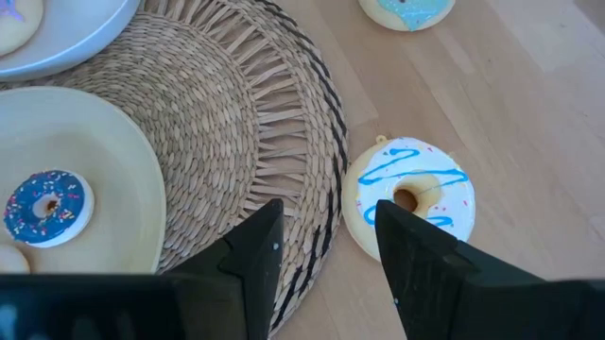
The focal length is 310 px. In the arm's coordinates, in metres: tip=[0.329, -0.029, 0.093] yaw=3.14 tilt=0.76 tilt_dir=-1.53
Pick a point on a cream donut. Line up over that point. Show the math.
Cream donut: pixel (402, 164)
Spot straight below the gripper: (325, 256)
Gap right in the picture ≈ 0.049 m
Gap up in the picture ≈ 0.053 m
Picture right, in the arm's axes = (cos(yaw), sin(yaw)) = (cos(3.14), sin(3.14)) = (-1.000, 0.002)
Picture up, in the arm's axes = (-sin(yaw), cos(yaw)) = (-0.002, -1.000)
Move = gap right × picture right + gap up × picture up = 0.049 × (-1.000, 0.002) + 0.053 × (-0.002, -1.000) = (-0.049, -0.053) m
New position = tip + move = (0.329, -0.029) + (-0.049, -0.053) = (0.280, -0.082) m
Length of the move = √((-0.049)² + (-0.053)²) = 0.072 m
Already lined up (within 0.02 m)? 0.072 ≥ 0.02, so no
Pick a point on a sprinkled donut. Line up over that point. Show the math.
Sprinkled donut: pixel (51, 202)
Spot straight below the gripper: (325, 256)
Gap right in the picture ≈ -0.171 m
Gap up in the picture ≈ 0.030 m
Picture right, in the arm's axes = (cos(yaw), sin(yaw)) = (cos(3.14), sin(3.14)) = (-1.000, 0.002)
Picture up, in the arm's axes = (-sin(yaw), cos(yaw)) = (-0.002, -1.000)
Move = gap right × picture right + gap up × picture up = -0.171 × (-1.000, 0.002) + 0.030 × (-0.002, -1.000) = (0.171, -0.030) m
New position = tip + move = (0.329, -0.029) + (0.171, -0.030) = (0.500, -0.059) m
Length of the move = √(0.171² + (-0.030)²) = 0.174 m
Already lined up (within 0.02 m)? 0.174 ≥ 0.02, so no
